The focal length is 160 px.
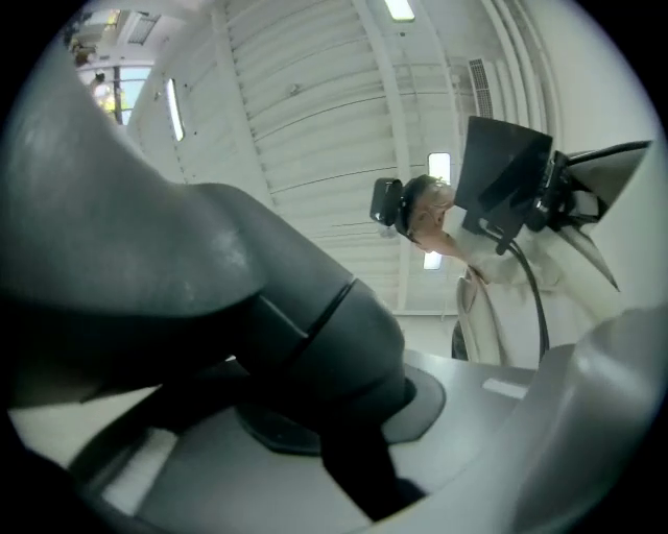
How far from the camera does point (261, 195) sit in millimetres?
1812

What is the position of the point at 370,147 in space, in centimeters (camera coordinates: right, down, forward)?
(36.8, -115.3, 131.6)

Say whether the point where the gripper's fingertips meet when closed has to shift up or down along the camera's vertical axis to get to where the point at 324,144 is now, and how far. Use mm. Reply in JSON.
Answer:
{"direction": "up", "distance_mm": 1302}

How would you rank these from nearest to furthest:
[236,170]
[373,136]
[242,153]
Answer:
[373,136] < [242,153] < [236,170]

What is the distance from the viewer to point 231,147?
5.248 feet

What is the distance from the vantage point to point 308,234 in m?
2.094

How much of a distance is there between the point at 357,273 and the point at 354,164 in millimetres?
1424

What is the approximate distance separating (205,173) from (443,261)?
3731 mm

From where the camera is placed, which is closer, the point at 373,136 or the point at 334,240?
the point at 373,136

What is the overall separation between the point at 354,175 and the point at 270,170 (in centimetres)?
102.8

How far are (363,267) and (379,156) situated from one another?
4.517 ft

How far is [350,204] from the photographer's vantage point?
1713 mm

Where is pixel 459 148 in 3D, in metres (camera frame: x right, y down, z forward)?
(1.178, -1.078, 1.017)

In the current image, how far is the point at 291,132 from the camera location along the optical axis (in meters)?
1.386

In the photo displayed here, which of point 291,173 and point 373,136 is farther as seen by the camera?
point 291,173

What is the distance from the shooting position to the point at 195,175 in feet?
6.470

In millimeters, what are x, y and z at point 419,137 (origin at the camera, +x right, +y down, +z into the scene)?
(802, -1185, 1111)

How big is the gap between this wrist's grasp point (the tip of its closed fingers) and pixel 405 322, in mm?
2696

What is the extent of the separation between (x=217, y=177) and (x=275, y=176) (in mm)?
1092

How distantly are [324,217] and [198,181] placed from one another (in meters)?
2.348

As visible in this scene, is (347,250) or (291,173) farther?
(347,250)

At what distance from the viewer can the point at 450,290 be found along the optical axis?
1.934m

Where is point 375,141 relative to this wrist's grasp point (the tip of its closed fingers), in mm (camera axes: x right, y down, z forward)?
(406, -1251, 1158)

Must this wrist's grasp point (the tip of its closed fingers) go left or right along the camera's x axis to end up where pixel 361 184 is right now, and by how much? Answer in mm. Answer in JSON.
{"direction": "right", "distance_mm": 301}

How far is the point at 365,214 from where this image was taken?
1730mm

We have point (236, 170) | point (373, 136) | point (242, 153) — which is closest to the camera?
point (373, 136)

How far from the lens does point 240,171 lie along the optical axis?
5.832 feet
